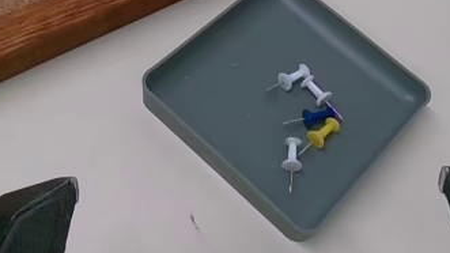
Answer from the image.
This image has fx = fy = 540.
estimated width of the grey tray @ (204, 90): 91 mm
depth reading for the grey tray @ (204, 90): 226 mm
